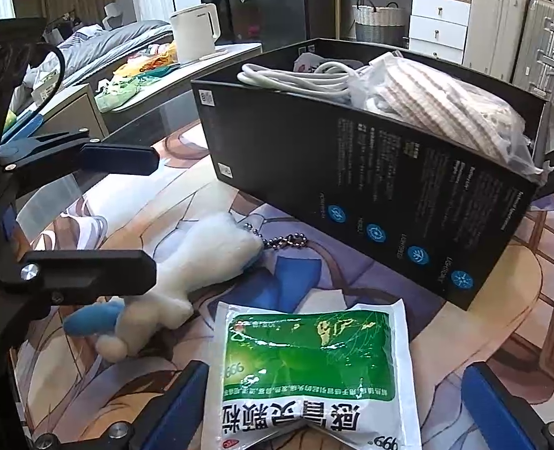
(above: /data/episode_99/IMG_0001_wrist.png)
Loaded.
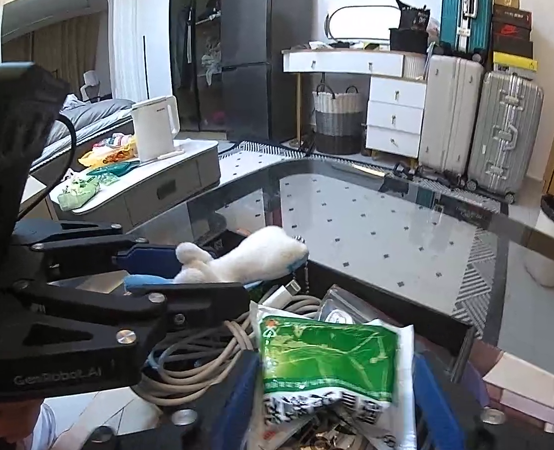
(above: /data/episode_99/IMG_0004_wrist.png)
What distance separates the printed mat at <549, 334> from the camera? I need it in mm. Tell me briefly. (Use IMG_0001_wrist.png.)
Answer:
The depth is 96 mm.
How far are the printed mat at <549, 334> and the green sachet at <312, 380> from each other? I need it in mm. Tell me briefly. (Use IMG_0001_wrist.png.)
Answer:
Best guess: 118 mm.
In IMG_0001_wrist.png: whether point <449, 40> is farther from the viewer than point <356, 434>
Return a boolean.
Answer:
true
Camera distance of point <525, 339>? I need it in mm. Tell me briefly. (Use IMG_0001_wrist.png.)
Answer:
Close to 99 mm.
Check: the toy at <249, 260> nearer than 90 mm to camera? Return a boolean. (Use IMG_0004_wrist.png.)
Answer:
false
